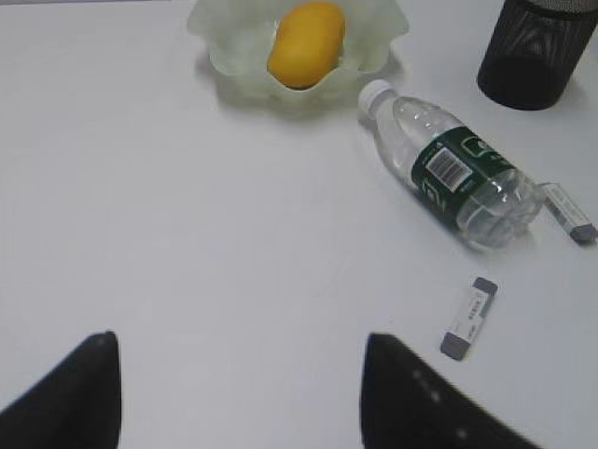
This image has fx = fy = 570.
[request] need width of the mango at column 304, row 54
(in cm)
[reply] Roughly 6.5 cm
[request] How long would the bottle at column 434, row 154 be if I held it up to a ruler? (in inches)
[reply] Roughly 7.0 in
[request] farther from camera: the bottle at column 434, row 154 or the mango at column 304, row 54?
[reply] The mango
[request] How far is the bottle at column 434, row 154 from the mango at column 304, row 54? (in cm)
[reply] Roughly 16.8 cm
